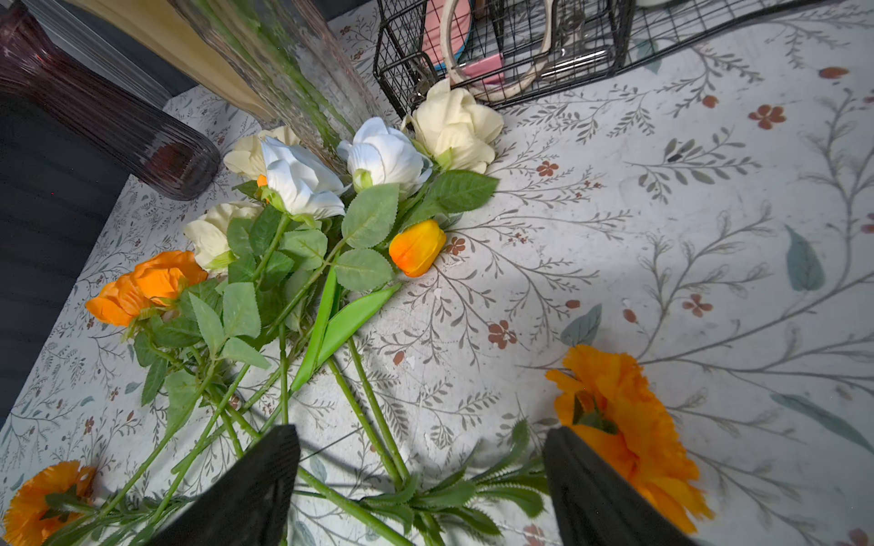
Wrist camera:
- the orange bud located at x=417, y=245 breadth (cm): 4.3
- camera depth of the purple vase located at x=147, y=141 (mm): 389
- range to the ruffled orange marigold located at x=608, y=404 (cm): 14.5
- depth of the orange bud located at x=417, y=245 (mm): 231
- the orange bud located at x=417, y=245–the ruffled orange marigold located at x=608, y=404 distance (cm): 14.8
